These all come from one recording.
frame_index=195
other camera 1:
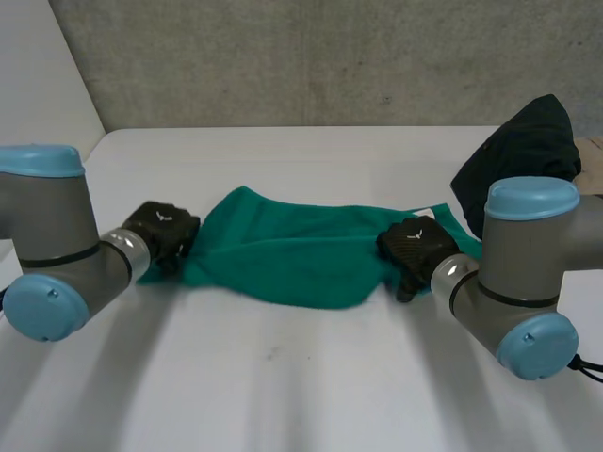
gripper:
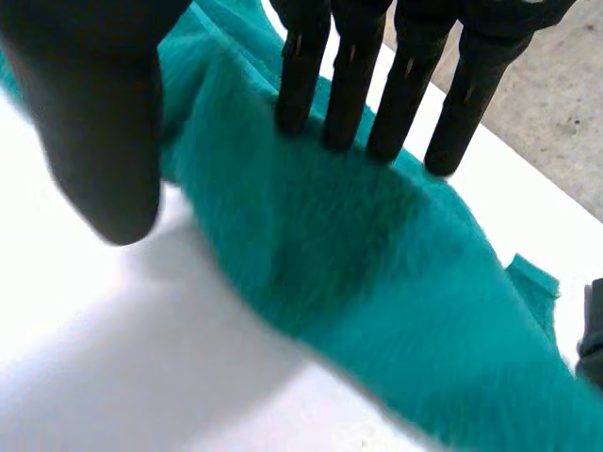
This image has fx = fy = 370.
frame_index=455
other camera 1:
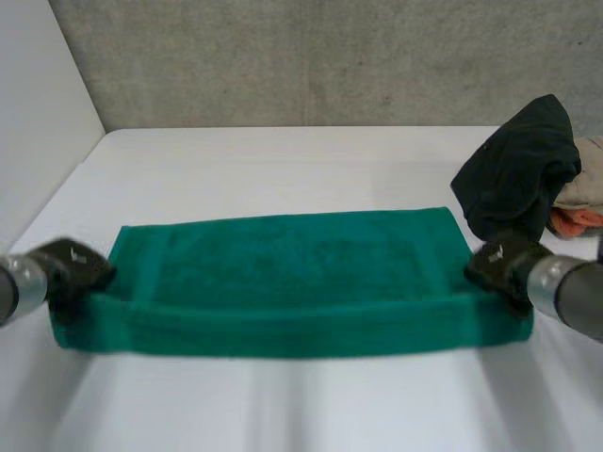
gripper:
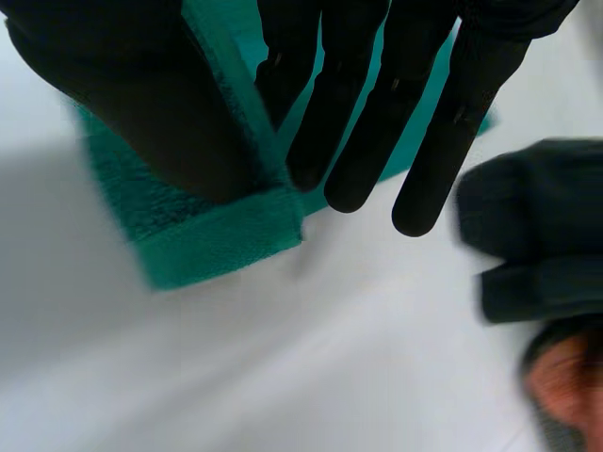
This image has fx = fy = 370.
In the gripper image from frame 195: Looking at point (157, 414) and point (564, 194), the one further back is point (564, 194).
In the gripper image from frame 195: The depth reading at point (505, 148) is 54.0 cm.
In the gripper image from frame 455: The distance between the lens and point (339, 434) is 19.1 cm.
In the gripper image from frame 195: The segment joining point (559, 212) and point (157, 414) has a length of 48.7 cm.
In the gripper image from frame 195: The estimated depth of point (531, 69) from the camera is 52.8 cm.
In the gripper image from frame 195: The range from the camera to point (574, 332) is 25.1 cm.
